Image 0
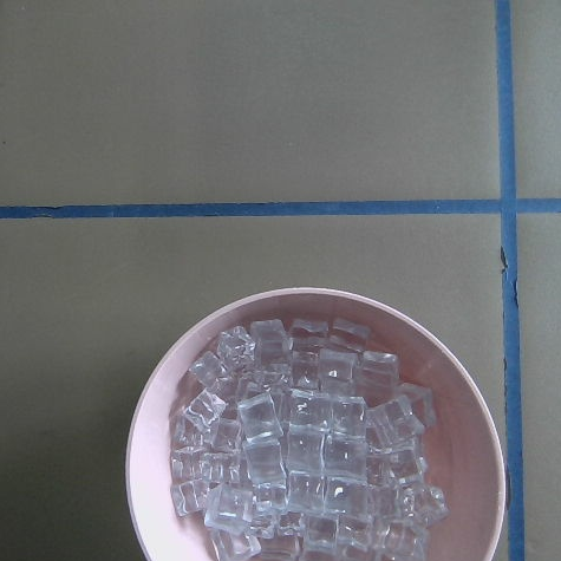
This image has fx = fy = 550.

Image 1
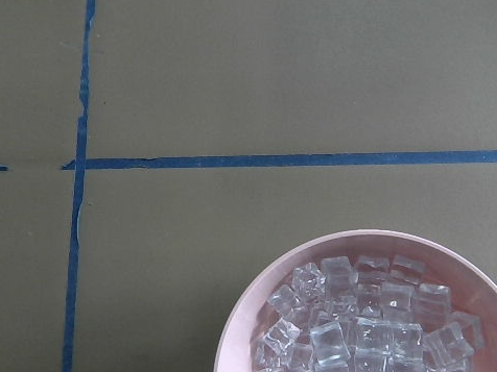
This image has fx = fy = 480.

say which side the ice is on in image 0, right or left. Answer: left
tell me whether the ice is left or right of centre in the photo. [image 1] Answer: right
